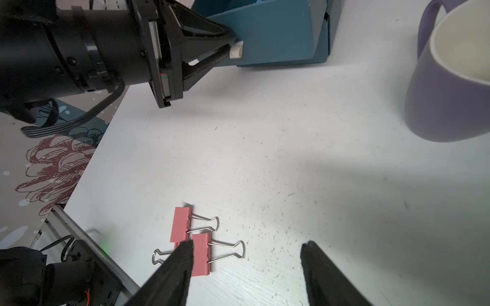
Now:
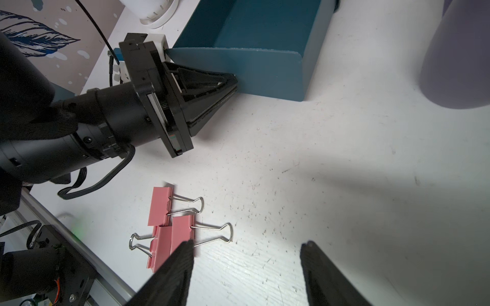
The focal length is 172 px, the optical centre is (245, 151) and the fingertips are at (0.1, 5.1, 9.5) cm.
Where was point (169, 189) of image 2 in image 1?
[188, 209]
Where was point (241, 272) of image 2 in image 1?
[252, 286]
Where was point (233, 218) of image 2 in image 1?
[245, 236]
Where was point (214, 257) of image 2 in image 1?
[228, 272]
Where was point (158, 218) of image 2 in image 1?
[178, 235]
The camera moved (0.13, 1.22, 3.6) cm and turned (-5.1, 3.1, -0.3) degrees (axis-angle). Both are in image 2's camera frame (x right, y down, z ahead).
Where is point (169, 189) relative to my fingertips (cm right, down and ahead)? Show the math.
Match in image 1: (188, 209)
Lens distortion: small
Corrected for the turn = (188, 209) rotated by (5.1, -3.1, 0.3) degrees = (179, 193)
Shift in x = 179 − 169 = 10 px
Pixels from centre = 179 − 245 = -66 px
Depth = (focal length × move right − pixels from centre × move ahead) / shift = (172 × 0.13 − (-66) × 3.6) / 10 = (22.36 − (-237.6)) / 10 = 259.96 / 10 = 26.0 cm
Right of the camera ≈ -11.5 cm
Down from the camera ≈ 5.3 cm
From the fingertips = (right, down, depth) − fingertips = (-11.5, 5.3, 26.0) − (0.1, 5.1, 9.5) = (-11.6, 0.2, 16.5) cm
Between the fingers? no
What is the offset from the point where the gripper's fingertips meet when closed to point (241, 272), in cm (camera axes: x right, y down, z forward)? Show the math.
Match in image 1: (252, 286)
Lens distortion: small
Corrected for the turn = (252, 286) rotated by (5.1, -3.1, 0.3) degrees = (242, 263)
Shift in y = 263 − 272 = -9 px, too small to triangulate
Estimated depth ≈ 19.6 cm
Right of the camera ≈ -0.5 cm
Down from the camera ≈ 12.9 cm
From the fingertips = (right, down, depth) − fingertips = (-0.5, 12.9, 19.6) − (0.1, 5.1, 9.5) = (-0.6, 7.8, 10.1) cm
Between the fingers? no
